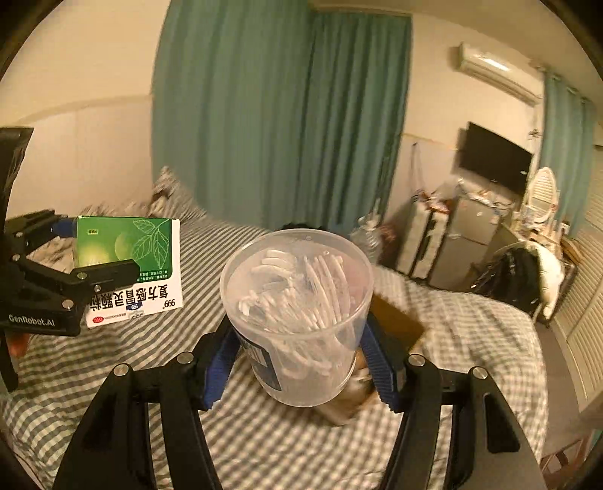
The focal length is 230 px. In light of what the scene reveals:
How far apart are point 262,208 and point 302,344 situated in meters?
1.770

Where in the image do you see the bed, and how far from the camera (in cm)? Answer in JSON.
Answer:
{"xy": [471, 332], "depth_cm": 41.2}

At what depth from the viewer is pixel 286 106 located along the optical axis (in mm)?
1643

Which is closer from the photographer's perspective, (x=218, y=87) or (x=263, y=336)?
(x=263, y=336)

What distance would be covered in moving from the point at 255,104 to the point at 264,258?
1.537 metres

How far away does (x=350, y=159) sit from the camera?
2.024 metres

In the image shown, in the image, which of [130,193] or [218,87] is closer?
[130,193]

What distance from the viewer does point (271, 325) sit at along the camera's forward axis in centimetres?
8.1

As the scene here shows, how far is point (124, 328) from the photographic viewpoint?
358 mm

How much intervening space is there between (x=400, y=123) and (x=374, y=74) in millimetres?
528

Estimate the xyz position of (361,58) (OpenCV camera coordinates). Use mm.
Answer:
(557, -1804, 1544)

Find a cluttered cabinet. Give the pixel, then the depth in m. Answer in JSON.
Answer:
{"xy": [467, 233], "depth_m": 1.447}

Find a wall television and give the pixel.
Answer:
(494, 158)

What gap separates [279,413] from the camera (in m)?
0.290

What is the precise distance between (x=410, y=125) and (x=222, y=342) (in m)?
2.177

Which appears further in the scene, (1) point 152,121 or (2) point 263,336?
(1) point 152,121

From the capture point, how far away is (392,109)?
5.544 feet

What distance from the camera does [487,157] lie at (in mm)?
1376

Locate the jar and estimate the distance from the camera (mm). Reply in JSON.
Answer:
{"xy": [298, 320], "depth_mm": 83}

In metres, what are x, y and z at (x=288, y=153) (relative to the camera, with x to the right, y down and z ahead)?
(-0.116, -0.879, 1.922)

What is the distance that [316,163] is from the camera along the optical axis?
214.9 cm
